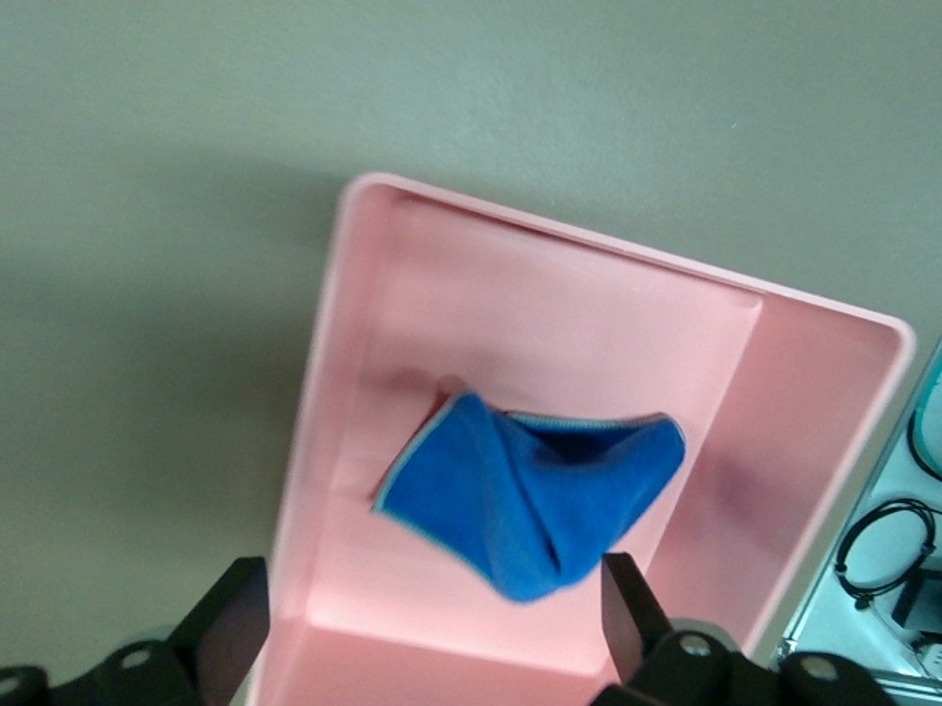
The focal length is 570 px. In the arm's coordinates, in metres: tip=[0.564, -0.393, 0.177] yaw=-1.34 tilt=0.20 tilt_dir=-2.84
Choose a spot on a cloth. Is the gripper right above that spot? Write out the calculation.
Cloth: at (524, 493)
Spot straight below the gripper: (448, 360)
Error right in the picture ≈ 0.038 m
Error up in the picture ≈ -0.045 m
Picture right, in the arm's axes = (cos(yaw), sin(yaw)) = (cos(-1.34), sin(-1.34)) = (0.229, -0.973)
Picture up, in the arm's axes = (-sin(yaw), cos(yaw)) = (0.973, 0.229)
Move = error right × picture right + error up × picture up = 0.038 × (0.229, -0.973) + (-0.045) × (0.973, 0.229) = (-0.035, -0.047) m
Goal = tip + move = (0.564, -0.393) + (-0.035, -0.047) = (0.529, -0.440) m
Length of the move = √((-0.035)² + (-0.047)²) = 0.059 m
Lined up (within 0.02 m)? 0.059 ≥ 0.02, so no
